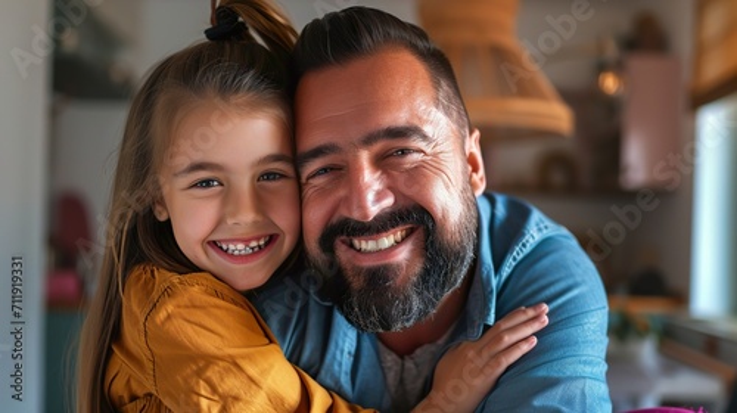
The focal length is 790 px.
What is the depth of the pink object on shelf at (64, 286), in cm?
288.3
